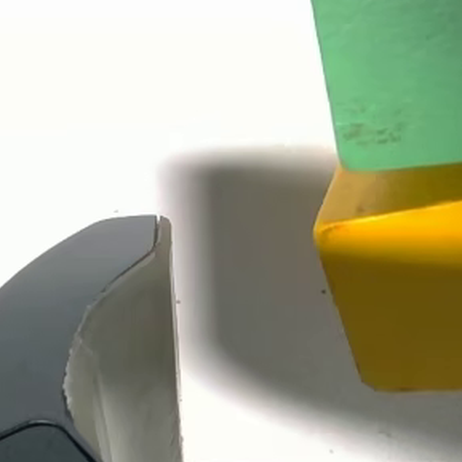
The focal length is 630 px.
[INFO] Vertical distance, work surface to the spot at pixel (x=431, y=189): 3.6 cm
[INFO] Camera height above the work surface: 13.6 cm
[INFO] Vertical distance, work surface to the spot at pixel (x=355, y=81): 4.0 cm
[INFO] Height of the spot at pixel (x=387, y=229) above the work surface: 4.1 cm
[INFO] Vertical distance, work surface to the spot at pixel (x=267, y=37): 0.0 cm
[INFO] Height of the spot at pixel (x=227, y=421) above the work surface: 0.0 cm
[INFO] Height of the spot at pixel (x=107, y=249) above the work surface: 6.0 cm
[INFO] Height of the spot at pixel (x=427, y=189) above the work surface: 3.6 cm
